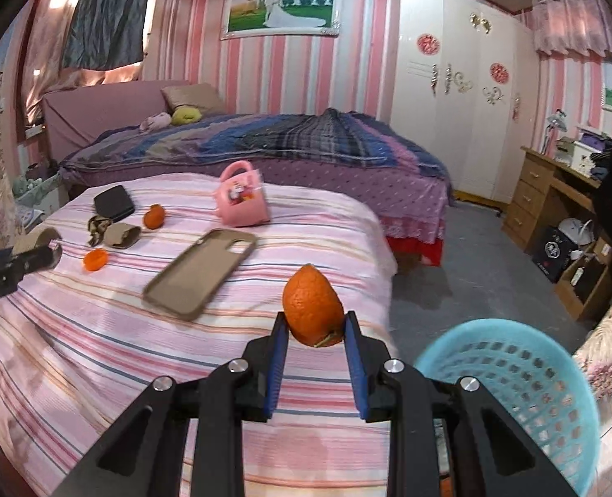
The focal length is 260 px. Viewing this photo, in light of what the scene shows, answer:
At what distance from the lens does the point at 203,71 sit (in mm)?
2318

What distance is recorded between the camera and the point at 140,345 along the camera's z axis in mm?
180

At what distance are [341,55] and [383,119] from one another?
852mm

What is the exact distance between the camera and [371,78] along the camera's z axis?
221.0cm

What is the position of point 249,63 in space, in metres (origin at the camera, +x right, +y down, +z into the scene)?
(-0.645, -2.077, 2.251)

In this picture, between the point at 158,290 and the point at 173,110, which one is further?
the point at 173,110

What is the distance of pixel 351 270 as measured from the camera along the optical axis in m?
0.283

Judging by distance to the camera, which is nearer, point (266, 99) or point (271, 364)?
point (271, 364)

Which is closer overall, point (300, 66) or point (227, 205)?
point (227, 205)

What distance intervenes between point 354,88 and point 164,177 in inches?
99.49

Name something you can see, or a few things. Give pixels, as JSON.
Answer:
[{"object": "wooden desk", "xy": [554, 200]}, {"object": "light blue basket", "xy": [521, 373]}]

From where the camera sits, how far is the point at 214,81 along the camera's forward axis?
7.819ft

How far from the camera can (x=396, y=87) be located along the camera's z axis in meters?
1.737

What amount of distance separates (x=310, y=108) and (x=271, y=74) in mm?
610

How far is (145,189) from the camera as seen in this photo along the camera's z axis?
0.451m

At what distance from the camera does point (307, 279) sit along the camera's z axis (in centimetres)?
11.2

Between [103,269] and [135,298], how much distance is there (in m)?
0.097

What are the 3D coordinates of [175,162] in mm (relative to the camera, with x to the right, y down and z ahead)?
(-529, -348, 889)
